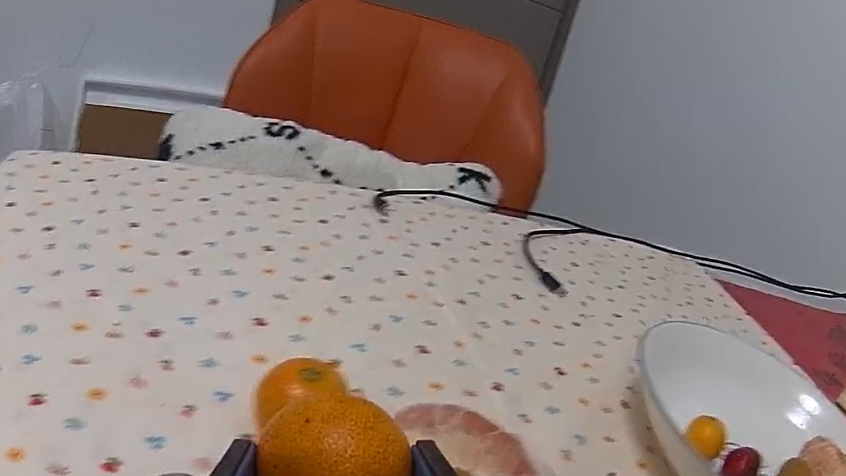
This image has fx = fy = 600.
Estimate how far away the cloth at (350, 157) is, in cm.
83.5
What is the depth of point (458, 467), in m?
0.232
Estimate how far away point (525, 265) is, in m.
0.471
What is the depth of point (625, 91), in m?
1.394
